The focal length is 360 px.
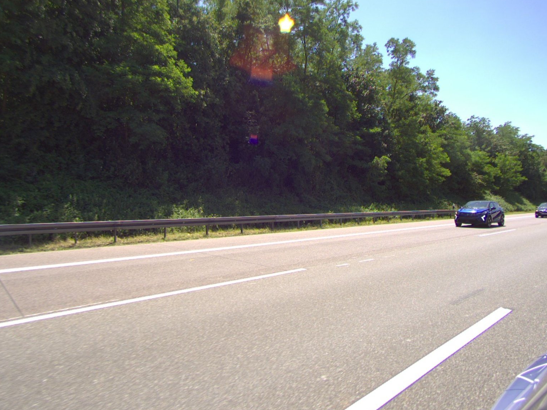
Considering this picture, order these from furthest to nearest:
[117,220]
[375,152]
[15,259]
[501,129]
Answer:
[501,129] → [375,152] → [117,220] → [15,259]

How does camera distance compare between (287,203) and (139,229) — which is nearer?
(139,229)

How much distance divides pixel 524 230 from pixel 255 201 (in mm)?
13834

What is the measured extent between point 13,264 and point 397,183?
34.6m

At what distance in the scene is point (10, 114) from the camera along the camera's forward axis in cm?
1598

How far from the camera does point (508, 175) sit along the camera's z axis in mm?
60594

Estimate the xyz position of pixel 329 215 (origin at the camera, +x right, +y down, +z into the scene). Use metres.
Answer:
(3.16, 0.55, 20.75)

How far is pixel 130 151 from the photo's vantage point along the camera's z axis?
1809 centimetres

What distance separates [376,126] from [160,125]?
19.9m

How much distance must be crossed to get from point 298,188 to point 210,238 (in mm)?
13253

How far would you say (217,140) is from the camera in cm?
2199

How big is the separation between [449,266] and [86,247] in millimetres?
10309

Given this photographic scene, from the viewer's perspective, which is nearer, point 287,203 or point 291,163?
point 287,203

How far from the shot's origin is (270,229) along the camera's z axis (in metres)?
18.3

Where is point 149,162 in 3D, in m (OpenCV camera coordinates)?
(-6.76, -2.21, 18.84)

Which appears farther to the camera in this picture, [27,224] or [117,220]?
[117,220]

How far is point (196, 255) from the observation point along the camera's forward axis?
943 cm

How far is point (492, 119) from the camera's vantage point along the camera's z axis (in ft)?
226

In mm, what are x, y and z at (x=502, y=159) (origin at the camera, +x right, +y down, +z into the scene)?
(37492, -7294, 61782)

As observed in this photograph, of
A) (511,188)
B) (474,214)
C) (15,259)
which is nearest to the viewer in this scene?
(15,259)

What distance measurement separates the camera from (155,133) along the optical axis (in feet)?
56.0

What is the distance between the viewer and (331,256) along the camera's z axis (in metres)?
9.64

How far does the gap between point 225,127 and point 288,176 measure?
6.21m
